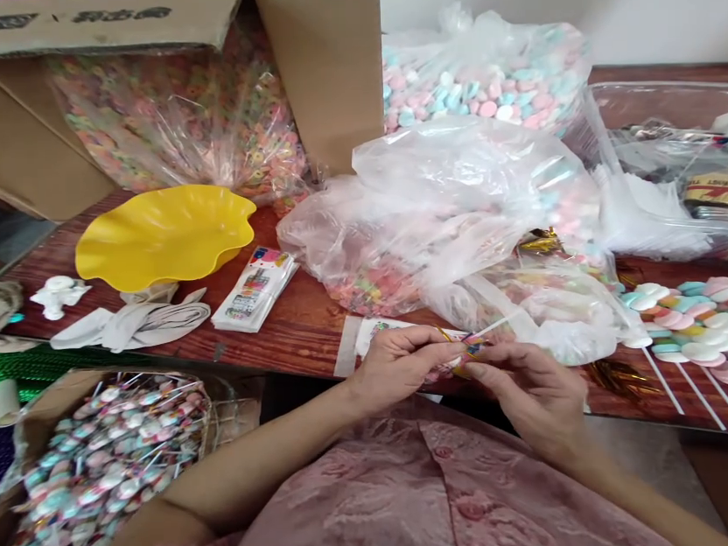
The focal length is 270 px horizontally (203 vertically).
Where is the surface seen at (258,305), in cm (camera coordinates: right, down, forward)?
(-14.3, 5.7, 36.6)

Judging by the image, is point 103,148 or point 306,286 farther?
point 103,148

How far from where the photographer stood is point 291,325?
386mm

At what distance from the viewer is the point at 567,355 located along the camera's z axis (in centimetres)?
32.5

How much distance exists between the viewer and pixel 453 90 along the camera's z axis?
0.434 meters

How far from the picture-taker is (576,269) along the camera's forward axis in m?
0.364

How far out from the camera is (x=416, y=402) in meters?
0.347

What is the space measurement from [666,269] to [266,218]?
0.657 metres

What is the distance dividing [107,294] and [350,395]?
0.468 m

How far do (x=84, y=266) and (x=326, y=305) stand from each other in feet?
1.134

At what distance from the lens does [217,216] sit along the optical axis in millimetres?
470

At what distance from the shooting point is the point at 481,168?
12.80 inches

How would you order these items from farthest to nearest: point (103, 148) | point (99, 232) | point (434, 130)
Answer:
1. point (103, 148)
2. point (99, 232)
3. point (434, 130)

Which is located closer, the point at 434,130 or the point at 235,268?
the point at 434,130

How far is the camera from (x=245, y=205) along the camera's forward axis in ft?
1.423

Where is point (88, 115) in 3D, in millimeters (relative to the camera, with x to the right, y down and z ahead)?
(-460, -347, 444)

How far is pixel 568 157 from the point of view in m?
0.391

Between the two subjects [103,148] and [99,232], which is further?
[103,148]

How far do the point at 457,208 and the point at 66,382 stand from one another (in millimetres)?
898

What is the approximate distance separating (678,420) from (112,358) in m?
1.121

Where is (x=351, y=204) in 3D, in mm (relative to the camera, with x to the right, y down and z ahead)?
(-15, -110, 331)

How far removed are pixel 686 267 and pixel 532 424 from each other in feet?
1.446

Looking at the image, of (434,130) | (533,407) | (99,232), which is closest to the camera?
(533,407)
